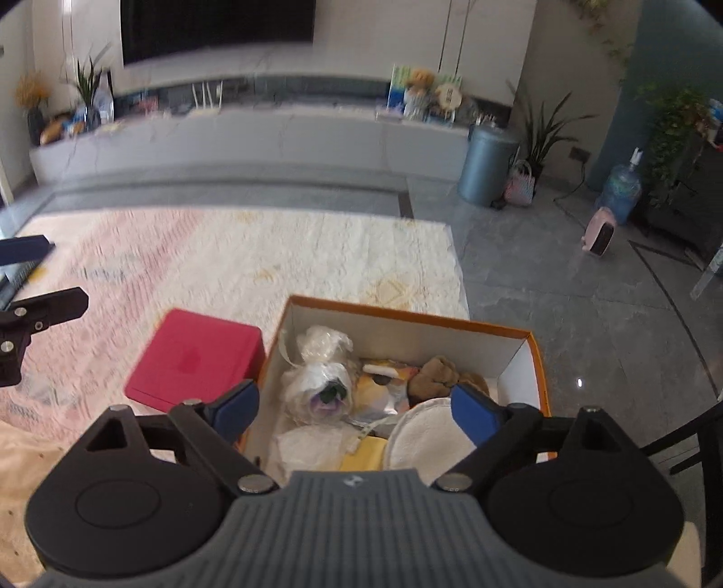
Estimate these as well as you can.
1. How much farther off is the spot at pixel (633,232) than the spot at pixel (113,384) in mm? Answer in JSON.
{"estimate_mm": 1417}
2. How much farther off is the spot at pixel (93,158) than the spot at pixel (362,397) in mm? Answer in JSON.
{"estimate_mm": 1204}
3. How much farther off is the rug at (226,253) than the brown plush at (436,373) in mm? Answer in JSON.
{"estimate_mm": 212}
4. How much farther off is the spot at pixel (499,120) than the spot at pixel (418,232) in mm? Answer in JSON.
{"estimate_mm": 979}
